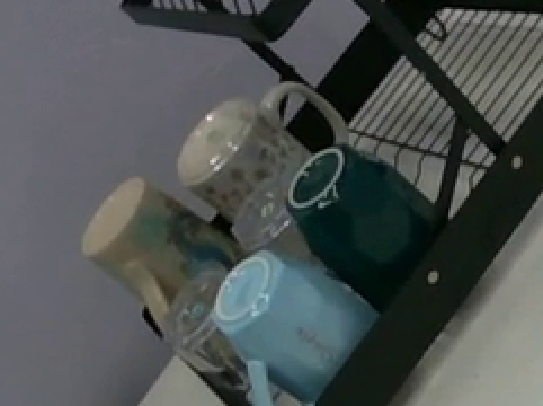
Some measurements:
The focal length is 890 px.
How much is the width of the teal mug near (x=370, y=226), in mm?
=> roughly 95 mm
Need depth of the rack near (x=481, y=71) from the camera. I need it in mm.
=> roughly 741 mm
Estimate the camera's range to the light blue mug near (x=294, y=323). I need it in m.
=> roughly 0.540 m
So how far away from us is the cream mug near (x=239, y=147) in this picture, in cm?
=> roughly 66.8 cm
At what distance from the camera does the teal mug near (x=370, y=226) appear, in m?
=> roughly 0.557 m
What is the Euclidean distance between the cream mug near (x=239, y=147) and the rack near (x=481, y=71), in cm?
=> roughly 21.5 cm
